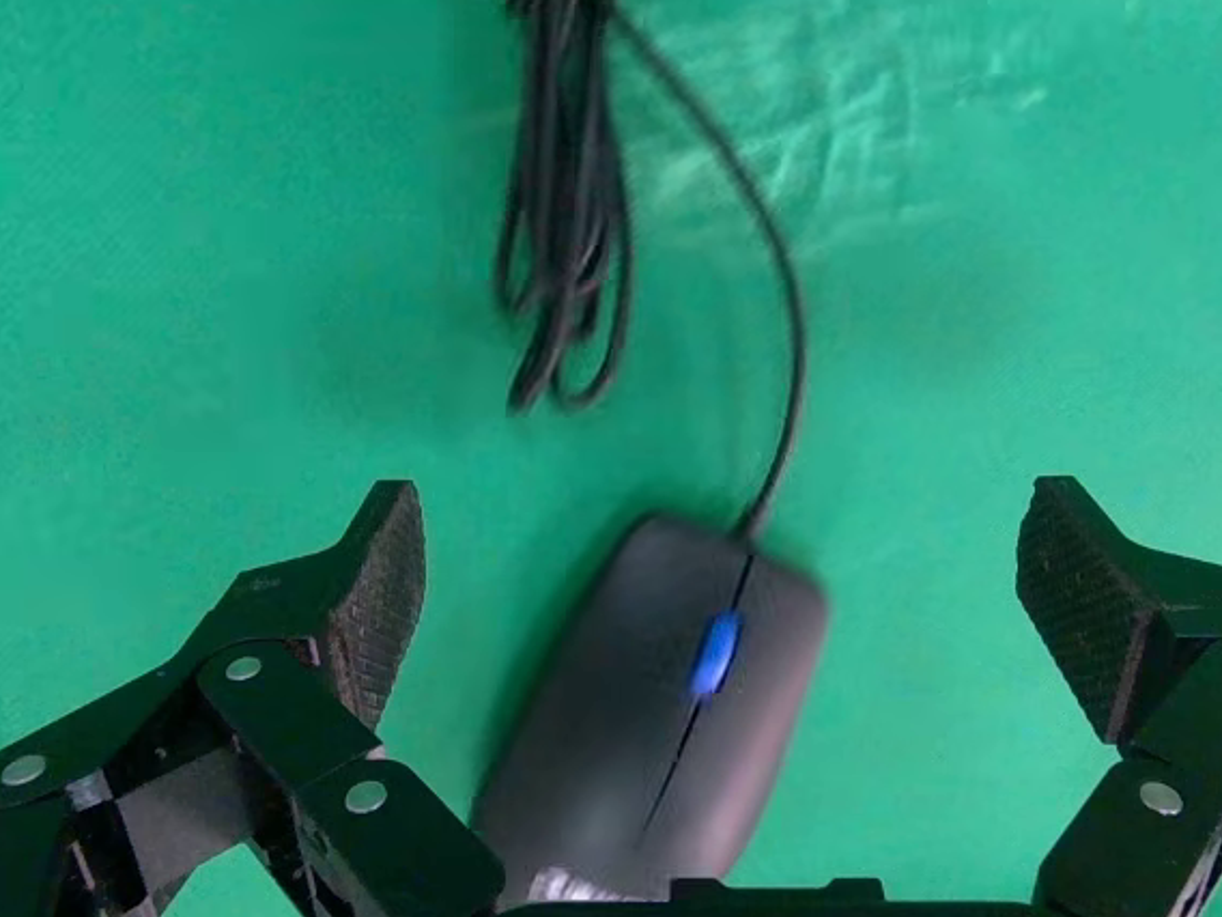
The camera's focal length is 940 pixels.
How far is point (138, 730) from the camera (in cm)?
9.3
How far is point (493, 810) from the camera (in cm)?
20.6
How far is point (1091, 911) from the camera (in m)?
0.069
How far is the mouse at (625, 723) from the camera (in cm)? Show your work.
Physical size ≈ 5.7 cm
Edges: (539, 679), (766, 796)
Apparent size = √((766 − 539)² + (796 − 679)²) = 255 px
Depth = focal length × physical size ÷ apparent size = 940 × 5.7 ÷ 255 = 21.0 cm
